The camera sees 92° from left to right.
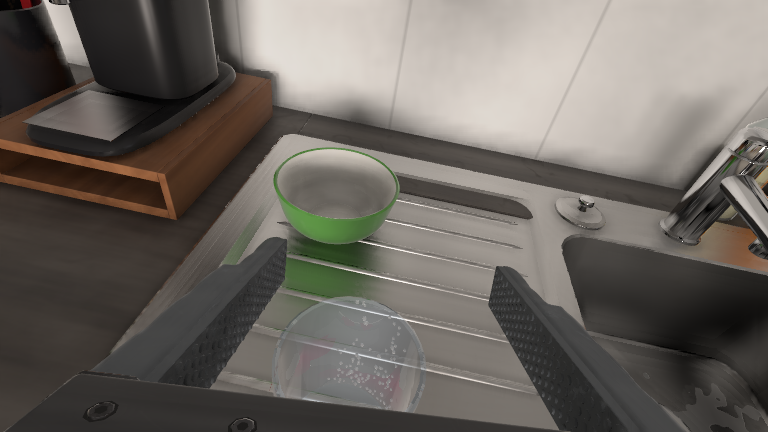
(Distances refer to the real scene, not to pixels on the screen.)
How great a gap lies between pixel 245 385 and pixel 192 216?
20.6cm

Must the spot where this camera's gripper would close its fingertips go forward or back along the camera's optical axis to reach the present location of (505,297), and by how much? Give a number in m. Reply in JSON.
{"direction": "back", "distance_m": 0.023}

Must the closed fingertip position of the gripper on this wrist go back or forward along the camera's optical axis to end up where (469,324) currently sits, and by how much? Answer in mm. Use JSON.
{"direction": "forward", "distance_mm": 153}

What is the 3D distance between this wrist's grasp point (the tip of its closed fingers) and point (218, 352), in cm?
10.2

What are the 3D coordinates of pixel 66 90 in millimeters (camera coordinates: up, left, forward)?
(153, 387, 457)

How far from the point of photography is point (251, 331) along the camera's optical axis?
12.63 inches

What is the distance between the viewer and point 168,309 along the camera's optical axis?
0.385 feet

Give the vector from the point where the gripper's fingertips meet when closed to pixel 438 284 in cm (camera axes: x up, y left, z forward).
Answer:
(-4.0, -5.3, 18.2)

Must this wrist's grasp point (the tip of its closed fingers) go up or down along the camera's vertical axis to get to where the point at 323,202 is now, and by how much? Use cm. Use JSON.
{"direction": "up", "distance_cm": 4.7}

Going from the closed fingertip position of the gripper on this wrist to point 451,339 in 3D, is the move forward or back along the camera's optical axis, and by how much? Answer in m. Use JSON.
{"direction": "forward", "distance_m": 0.138}

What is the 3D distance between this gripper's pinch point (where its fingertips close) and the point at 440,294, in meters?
0.191

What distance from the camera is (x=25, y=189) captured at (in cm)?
40.4

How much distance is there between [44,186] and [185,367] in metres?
0.436

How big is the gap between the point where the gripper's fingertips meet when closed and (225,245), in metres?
0.240

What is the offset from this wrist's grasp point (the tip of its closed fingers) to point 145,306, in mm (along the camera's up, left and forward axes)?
(-46, 206, 114)

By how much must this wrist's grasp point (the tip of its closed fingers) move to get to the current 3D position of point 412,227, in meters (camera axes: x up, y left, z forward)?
(0.017, -0.031, 0.249)

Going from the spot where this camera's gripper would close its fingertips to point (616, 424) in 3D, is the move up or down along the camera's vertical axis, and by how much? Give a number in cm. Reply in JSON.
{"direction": "down", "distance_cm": 2.3}

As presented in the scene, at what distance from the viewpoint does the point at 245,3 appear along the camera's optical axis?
545mm

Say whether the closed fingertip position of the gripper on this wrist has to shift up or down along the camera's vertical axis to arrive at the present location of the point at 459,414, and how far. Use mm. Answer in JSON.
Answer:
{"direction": "down", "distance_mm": 124}

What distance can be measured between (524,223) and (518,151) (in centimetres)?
17.9
